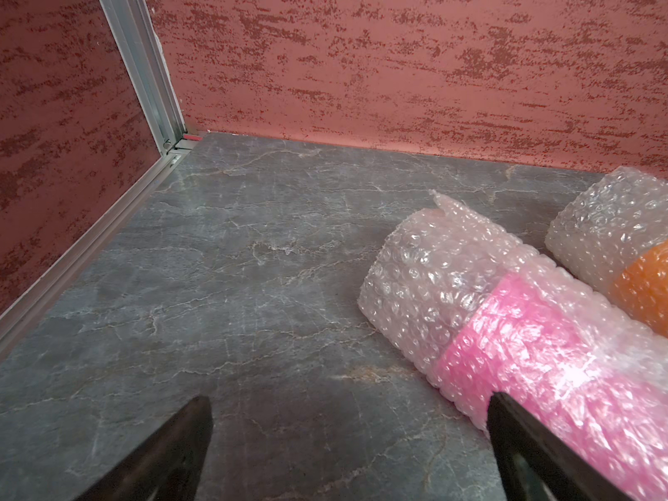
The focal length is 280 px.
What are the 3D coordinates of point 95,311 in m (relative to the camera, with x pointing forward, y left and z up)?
(0.214, 0.172, -0.041)

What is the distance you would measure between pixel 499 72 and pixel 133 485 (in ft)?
1.49

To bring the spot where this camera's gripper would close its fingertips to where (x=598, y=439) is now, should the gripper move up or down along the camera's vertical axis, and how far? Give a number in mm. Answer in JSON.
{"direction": "down", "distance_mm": 20}

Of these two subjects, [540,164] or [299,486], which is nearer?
[299,486]

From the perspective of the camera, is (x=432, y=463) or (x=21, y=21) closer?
(x=432, y=463)

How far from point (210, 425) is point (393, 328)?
0.331 ft

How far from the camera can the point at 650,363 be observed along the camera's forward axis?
10.8 centimetres

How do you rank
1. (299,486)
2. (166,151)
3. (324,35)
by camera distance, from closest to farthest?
(299,486) < (324,35) < (166,151)

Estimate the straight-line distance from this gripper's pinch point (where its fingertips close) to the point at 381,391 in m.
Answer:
0.10

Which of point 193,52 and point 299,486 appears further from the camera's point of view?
point 193,52

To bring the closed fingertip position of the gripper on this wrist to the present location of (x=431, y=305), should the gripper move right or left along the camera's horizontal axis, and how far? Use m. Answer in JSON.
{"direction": "right", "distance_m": 0.046}

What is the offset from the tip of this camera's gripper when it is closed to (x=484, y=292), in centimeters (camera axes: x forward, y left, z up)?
(3.8, -6.8, 3.0)

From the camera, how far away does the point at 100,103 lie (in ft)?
1.11

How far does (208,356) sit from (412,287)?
14.1 centimetres

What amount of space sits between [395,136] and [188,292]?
33.7 cm

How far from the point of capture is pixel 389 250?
158 mm

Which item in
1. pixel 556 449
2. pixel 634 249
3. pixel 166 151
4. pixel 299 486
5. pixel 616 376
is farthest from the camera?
pixel 166 151

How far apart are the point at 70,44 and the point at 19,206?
16.4 centimetres

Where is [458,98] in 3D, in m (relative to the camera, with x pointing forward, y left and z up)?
(0.367, -0.167, 0.191)

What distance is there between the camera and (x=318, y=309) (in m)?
0.22

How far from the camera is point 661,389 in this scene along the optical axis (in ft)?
0.34

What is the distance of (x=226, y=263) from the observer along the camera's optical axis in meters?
0.25

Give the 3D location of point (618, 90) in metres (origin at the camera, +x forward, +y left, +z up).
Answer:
(0.337, -0.365, 0.192)

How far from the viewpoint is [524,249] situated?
0.476 feet

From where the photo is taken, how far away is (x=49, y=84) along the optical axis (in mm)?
284

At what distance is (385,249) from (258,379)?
11.3 cm

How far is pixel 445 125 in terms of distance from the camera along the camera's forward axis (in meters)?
0.39
